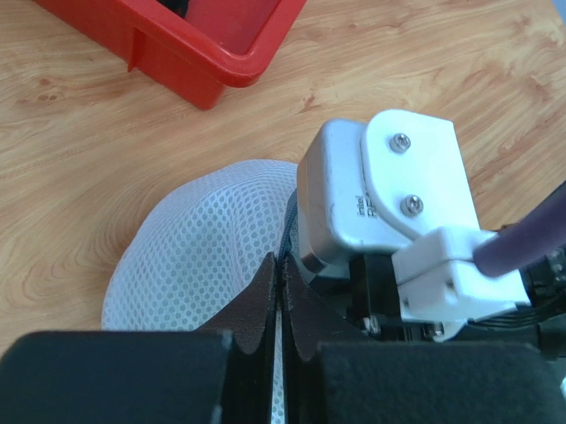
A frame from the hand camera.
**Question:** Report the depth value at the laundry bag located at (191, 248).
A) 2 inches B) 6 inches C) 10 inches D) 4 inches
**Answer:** B

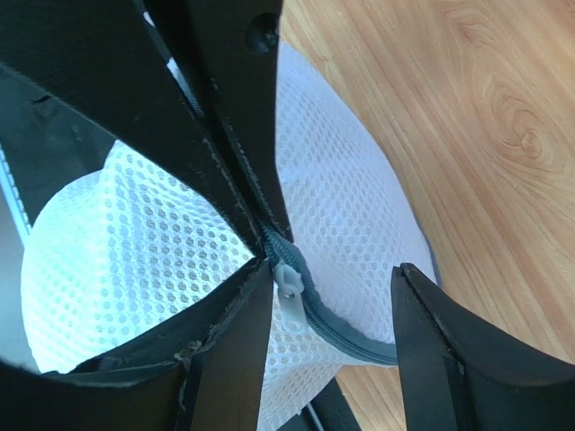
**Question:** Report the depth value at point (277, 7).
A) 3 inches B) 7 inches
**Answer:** A

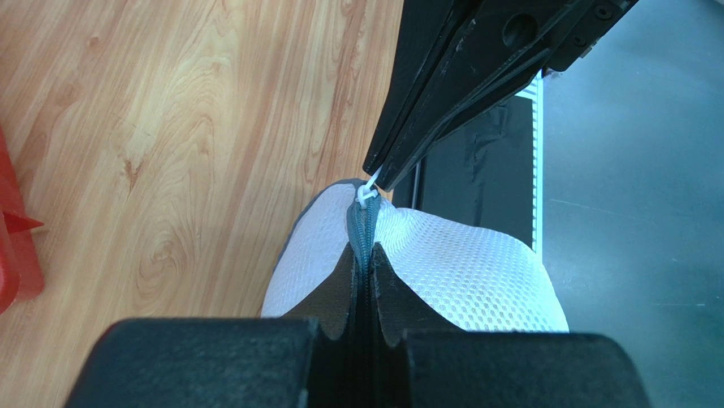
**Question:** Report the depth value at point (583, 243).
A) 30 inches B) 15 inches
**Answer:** B

